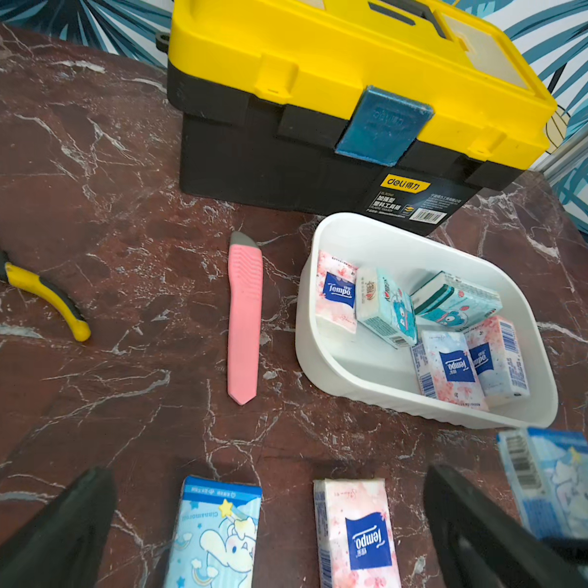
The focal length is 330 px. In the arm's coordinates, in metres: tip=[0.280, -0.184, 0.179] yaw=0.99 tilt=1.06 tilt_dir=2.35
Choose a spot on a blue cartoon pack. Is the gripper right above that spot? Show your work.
Blue cartoon pack: pixel (218, 513)
Spot straight below the gripper: (191, 495)
Gap right in the picture: about 0.018 m
Gap up in the picture: about -0.009 m
Picture right, in the arm's axes = (cos(yaw), sin(yaw)) = (cos(0.99), sin(0.99)) = (0.549, 0.836)
Picture up, in the arm's axes = (-sin(yaw), cos(yaw)) = (-0.836, 0.549)
Move = gap right * picture right + gap up * picture up = 0.018 * (0.549, 0.836) + (-0.009) * (-0.836, 0.549) = (0.017, 0.010) m
Goal = tip + move = (0.280, -0.184) + (0.017, 0.010) = (0.297, -0.174) m
Length of the move = sqrt(0.017^2 + 0.010^2) = 0.01972 m
Lined up (within 0.02 m)? 0.01972 < 0.02, so yes
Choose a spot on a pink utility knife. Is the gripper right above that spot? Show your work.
Pink utility knife: pixel (244, 264)
Spot straight below the gripper: (191, 495)
Gap right in the picture: about 0.031 m
Gap up in the picture: about 0.182 m
Picture right, in the arm's axes = (cos(yaw), sin(yaw)) = (cos(0.99), sin(0.99)) = (0.549, 0.836)
Picture up, in the arm's axes = (-sin(yaw), cos(yaw)) = (-0.836, 0.549)
Move = gap right * picture right + gap up * picture up = 0.031 * (0.549, 0.836) + 0.182 * (-0.836, 0.549) = (-0.135, 0.126) m
Goal = tip + move = (0.280, -0.184) + (-0.135, 0.126) = (0.145, -0.058) m
Length of the move = sqrt((-0.135)^2 + 0.126^2) = 0.185 m
Lined up (within 0.02 m)? 0.185 >= 0.02, so no
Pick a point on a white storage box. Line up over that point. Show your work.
White storage box: pixel (411, 254)
Spot straight below the gripper: (191, 495)
Gap right in the picture: about 0.204 m
Gap up in the picture: about 0.210 m
Picture right, in the arm's axes = (cos(yaw), sin(yaw)) = (cos(0.99), sin(0.99)) = (0.549, 0.836)
Picture up, in the arm's axes = (-sin(yaw), cos(yaw)) = (-0.836, 0.549)
Move = gap right * picture right + gap up * picture up = 0.204 * (0.549, 0.836) + 0.210 * (-0.836, 0.549) = (-0.064, 0.286) m
Goal = tip + move = (0.280, -0.184) + (-0.064, 0.286) = (0.216, 0.102) m
Length of the move = sqrt((-0.064)^2 + 0.286^2) = 0.293 m
Lined up before the move (within 0.02 m)? 0.293 >= 0.02, so no
